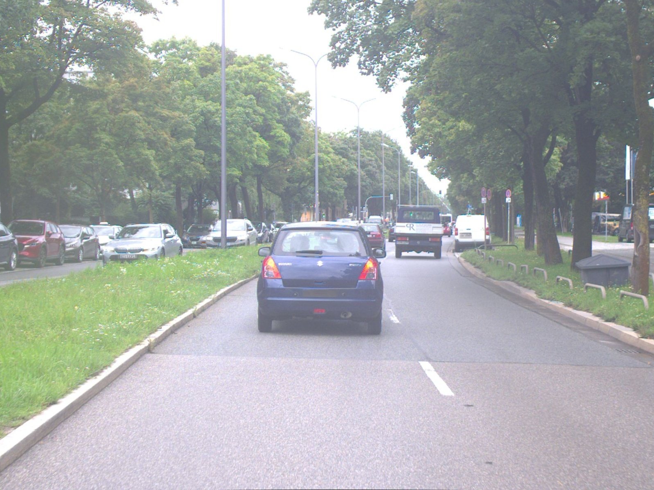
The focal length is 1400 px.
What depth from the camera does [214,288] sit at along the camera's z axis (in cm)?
2575

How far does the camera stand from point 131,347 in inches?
587

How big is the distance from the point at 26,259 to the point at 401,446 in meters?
37.8

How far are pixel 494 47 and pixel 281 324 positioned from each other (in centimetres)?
1816

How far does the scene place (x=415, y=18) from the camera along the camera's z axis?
127ft

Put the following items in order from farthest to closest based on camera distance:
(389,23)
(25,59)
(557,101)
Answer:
1. (25,59)
2. (389,23)
3. (557,101)

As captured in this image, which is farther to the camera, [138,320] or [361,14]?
[361,14]

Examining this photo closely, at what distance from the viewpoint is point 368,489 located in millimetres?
8187

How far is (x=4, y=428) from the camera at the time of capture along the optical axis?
937 centimetres

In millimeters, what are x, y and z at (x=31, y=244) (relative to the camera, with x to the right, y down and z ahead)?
(-10204, -1, 48373)

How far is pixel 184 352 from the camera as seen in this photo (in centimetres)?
1656

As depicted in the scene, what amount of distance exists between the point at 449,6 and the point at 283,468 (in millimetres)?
23398

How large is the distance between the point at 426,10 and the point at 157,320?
2282cm

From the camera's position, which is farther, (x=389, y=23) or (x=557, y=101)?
(x=389, y=23)

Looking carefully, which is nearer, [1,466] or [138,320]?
[1,466]

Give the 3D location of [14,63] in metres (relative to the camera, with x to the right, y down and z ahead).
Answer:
(-11.02, -6.35, 49.42)

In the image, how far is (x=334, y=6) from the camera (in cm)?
3899

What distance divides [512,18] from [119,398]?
1957cm

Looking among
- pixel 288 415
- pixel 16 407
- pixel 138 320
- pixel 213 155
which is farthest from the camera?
pixel 213 155

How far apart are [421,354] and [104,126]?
5658 cm

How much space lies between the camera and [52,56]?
165ft

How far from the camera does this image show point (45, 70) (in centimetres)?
5374

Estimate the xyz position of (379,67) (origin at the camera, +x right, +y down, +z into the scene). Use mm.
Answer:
(1500, -5020, 39954)
